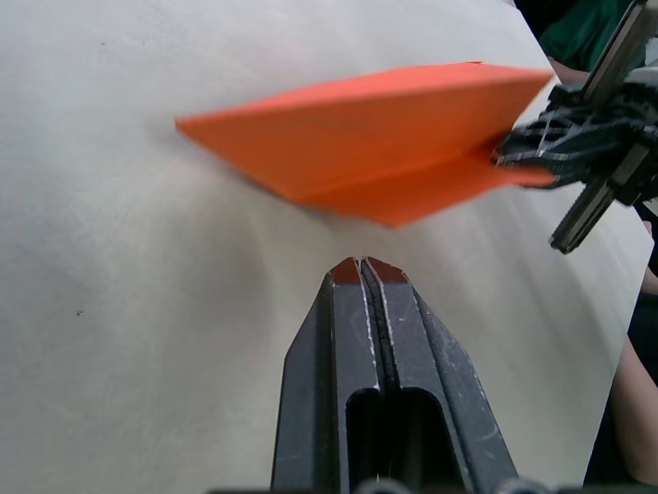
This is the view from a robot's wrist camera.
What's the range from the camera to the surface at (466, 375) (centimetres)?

6.3 cm

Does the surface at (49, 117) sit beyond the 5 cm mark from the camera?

Yep

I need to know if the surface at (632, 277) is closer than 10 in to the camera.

Nope

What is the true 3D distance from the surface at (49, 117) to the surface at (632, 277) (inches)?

18.8 in

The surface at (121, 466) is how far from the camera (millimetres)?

99 mm

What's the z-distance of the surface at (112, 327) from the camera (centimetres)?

10.8 cm

